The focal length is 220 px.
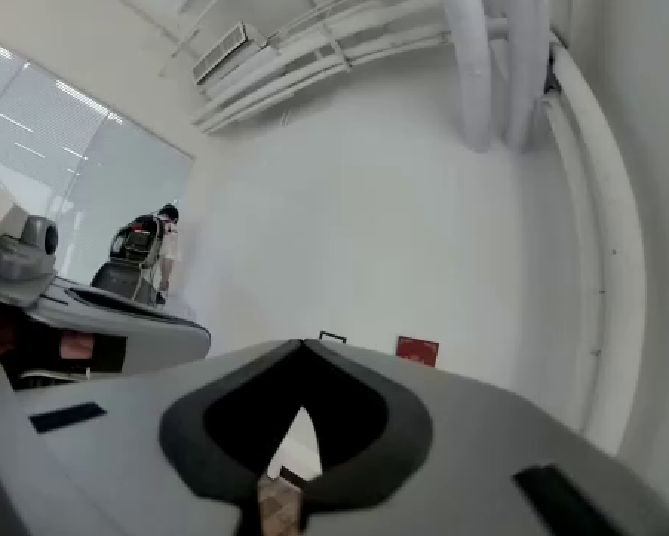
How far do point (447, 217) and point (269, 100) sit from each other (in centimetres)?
180.0

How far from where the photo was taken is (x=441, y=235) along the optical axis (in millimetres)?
1032

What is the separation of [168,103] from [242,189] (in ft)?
4.81

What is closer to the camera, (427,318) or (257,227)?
(427,318)

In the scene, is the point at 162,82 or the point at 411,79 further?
the point at 162,82

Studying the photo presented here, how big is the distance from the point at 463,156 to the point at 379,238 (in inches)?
25.16

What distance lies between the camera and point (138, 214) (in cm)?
174.6

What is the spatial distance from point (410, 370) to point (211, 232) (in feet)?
7.75

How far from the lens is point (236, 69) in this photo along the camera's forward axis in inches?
53.72

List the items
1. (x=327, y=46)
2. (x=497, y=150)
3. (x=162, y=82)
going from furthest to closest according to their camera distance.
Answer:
(x=162, y=82)
(x=327, y=46)
(x=497, y=150)

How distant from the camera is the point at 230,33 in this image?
108.6cm

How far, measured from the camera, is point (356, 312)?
116.3 cm

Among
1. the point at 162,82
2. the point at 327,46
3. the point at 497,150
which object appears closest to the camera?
the point at 497,150

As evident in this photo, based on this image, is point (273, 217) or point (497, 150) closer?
point (497, 150)

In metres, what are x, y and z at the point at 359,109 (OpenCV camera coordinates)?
(0.220, -1.188, 1.440)

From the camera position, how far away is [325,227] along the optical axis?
1364 mm

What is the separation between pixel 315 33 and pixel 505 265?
1820 millimetres

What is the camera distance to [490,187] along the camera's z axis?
3.103 ft

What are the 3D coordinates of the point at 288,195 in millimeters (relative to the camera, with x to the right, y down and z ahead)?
(-342, -545, 1590)

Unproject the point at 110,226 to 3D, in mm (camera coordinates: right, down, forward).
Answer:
(-2161, -329, 1522)

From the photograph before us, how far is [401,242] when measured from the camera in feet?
3.68

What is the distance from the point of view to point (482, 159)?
977 mm

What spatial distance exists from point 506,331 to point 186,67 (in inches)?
145.35
